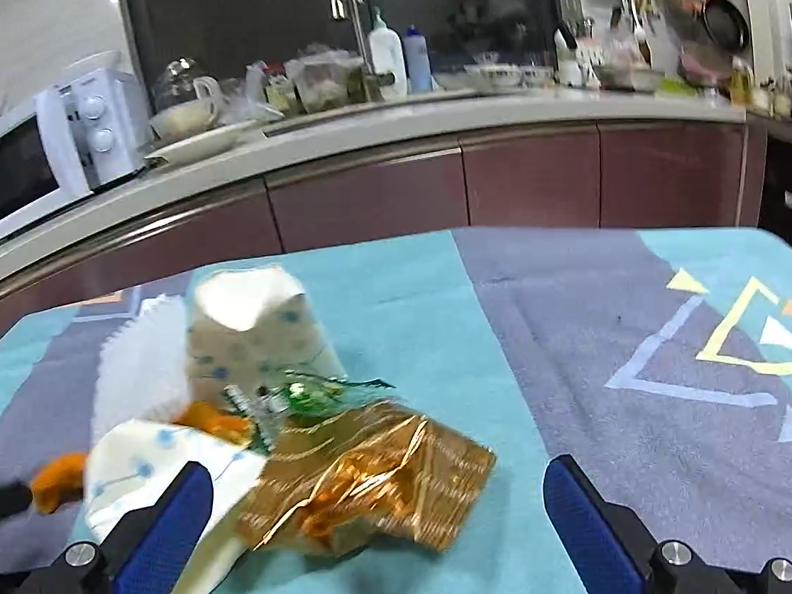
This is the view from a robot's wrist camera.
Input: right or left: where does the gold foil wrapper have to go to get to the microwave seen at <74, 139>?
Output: left
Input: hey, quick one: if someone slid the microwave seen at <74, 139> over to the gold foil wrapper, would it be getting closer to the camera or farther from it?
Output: closer
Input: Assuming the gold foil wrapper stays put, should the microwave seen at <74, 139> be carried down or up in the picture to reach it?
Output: down
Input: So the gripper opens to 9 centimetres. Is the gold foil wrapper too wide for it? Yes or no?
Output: No.
